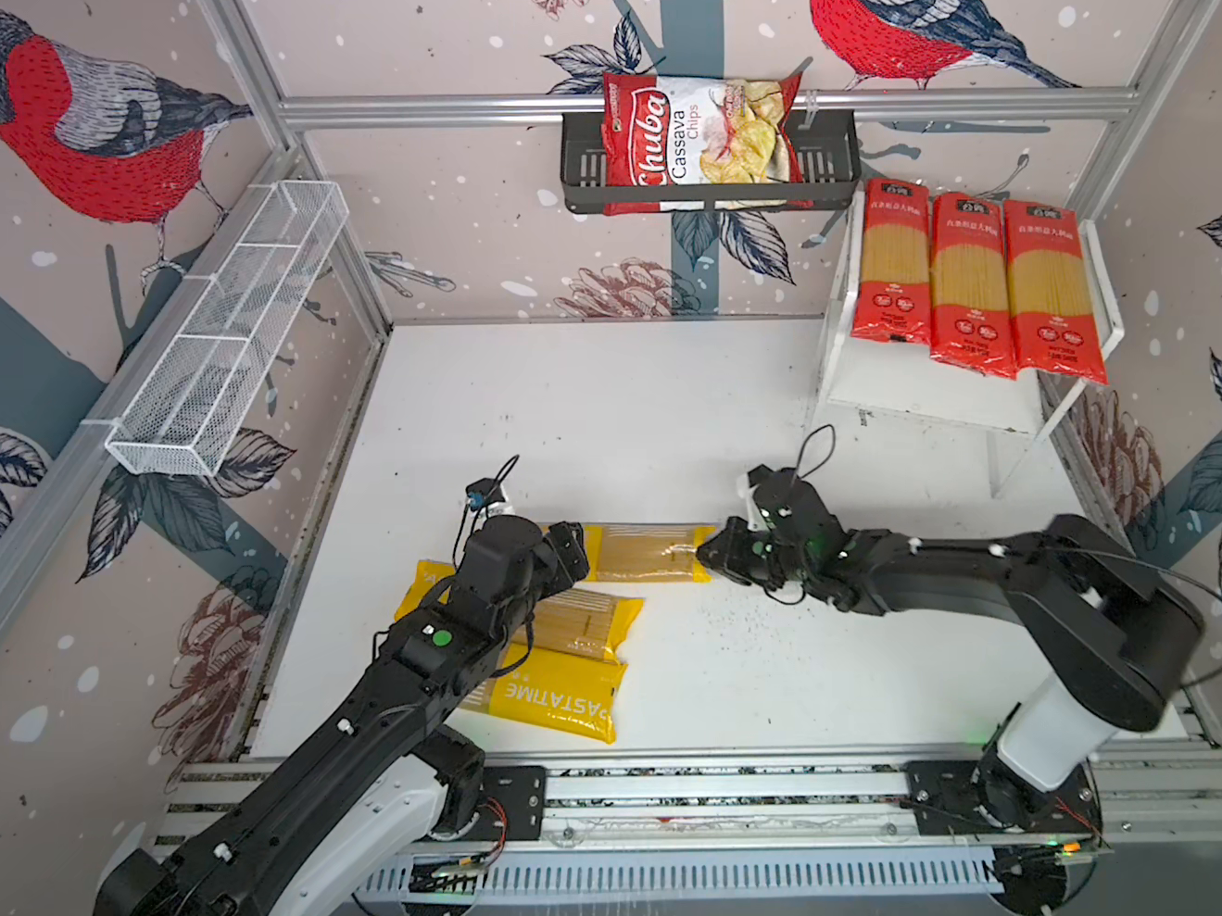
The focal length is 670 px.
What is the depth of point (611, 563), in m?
0.907
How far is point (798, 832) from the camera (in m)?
0.734
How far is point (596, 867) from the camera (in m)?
0.713
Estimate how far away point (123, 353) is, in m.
0.706
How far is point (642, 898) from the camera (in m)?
0.692
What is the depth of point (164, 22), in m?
0.780
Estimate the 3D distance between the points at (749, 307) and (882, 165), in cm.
34.1
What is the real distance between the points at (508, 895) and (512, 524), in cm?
40.1
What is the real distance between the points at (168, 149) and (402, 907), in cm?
87.0
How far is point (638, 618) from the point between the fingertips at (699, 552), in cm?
11.5
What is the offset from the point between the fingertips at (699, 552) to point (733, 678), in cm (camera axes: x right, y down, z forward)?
4.0, 14.3, -5.3
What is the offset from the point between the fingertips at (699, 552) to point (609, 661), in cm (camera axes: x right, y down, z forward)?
-11.5, 12.2, -5.5
